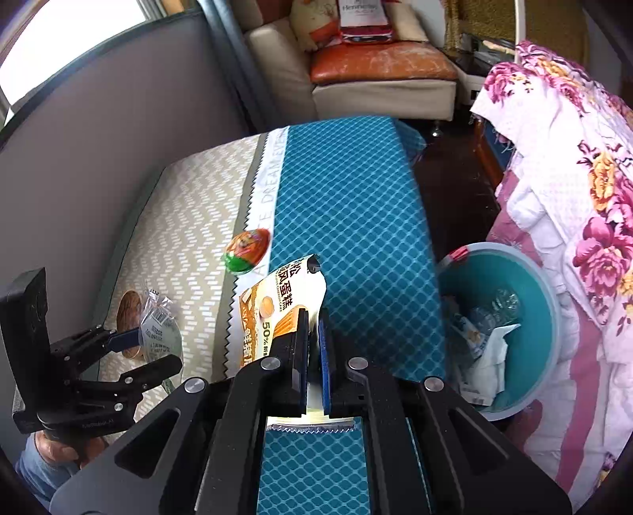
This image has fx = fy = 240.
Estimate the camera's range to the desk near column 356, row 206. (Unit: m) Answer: Around 0.295 meters
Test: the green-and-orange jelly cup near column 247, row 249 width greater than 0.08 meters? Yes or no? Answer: No
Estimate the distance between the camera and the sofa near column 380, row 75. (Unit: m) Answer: Around 0.758 meters
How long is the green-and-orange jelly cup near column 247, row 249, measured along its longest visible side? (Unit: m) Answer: Around 0.066 meters
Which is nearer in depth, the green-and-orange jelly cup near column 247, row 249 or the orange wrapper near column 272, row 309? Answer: The orange wrapper
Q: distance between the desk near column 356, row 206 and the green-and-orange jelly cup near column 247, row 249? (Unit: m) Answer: Around 0.143 meters
